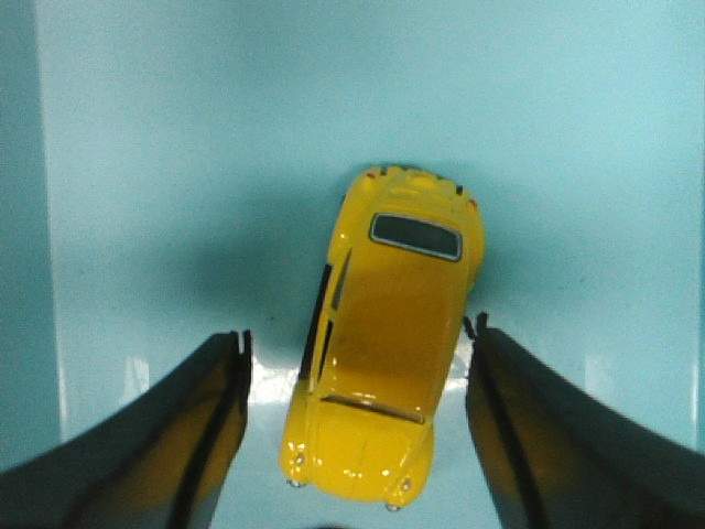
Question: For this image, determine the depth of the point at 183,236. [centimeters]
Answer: About 18.6 centimetres from the camera.

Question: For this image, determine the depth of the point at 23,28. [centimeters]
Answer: About 17.1 centimetres from the camera.

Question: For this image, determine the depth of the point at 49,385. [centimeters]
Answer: About 17.6 centimetres from the camera.

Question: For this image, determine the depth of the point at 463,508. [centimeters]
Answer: About 19.2 centimetres from the camera.

